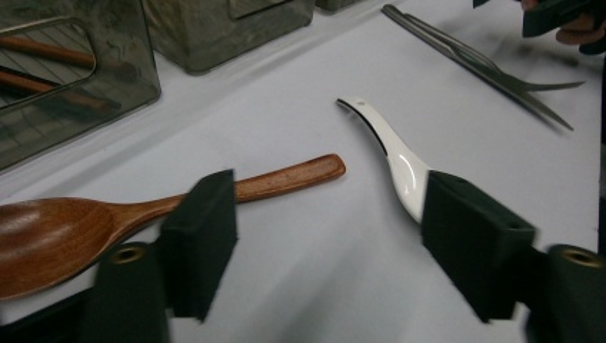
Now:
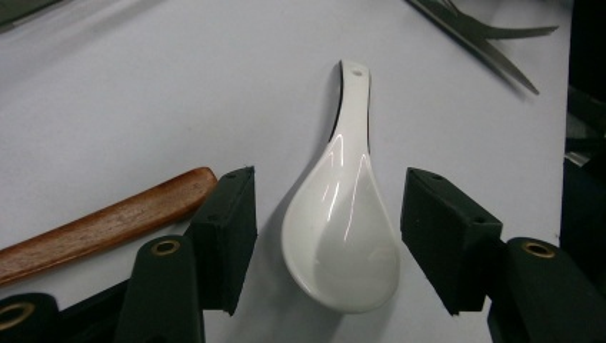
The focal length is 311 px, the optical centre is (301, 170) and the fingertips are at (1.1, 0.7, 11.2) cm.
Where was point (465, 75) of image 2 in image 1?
[509, 115]
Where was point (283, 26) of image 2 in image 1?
[369, 76]
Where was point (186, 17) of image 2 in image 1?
[307, 69]
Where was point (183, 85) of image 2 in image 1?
[311, 108]
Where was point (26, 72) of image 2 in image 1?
[219, 96]
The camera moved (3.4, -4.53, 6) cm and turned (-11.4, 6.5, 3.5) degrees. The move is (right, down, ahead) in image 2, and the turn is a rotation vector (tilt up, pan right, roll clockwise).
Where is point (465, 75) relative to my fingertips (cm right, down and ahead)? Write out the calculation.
In image 1: (509, 115)
Lens distortion: small
Without the rotation = (509, 115) rotated by (11.4, -6.5, -3.5) degrees = (466, 42)
Shift in y = 42 - 75 = -33 px
Pixels from centre = 42 - 170 = -128 px
Depth = (focal length × move down - pixels from centre × move ahead) / shift = (311 × (-4.53) - (-128) × 6) / (-33) = (-1408.83 - (-768)) / (-33) = -640.83 / (-33) = 19.4 cm
Right of the camera ≈ 10.3 cm
Down from the camera ≈ -6.1 cm
From the fingertips = (right, down, depth) - fingertips = (10.3, -6.1, 19.4) - (1.1, 0.7, 11.2) = (9.2, -6.8, 8.2) cm
Would closing now pinch that exact spot? no
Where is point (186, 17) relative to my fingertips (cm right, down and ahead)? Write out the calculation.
In image 1: (307, 69)
Lens distortion: small
Without the rotation = (307, 69) rotated by (11.4, -6.5, -3.5) degrees = (262, -5)
Shift in x = 262 - 186 = 76 px
Pixels from centre = 262 - 301 = -39 px
Depth = (focal length × move right - pixels from centre × move ahead) / shift = (311 × 3.4 - (-39) × 6) / 76 = (1057.4 - (-234)) / 76 = 1291.4 / 76 = 17.0 cm
Right of the camera ≈ -6.4 cm
Down from the camera ≈ -8.5 cm
From the fingertips = (right, down, depth) - fingertips = (-6.4, -8.5, 17.0) - (1.1, 0.7, 11.2) = (-7.5, -9.2, 5.8) cm
Would closing now pinch that exact spot? no
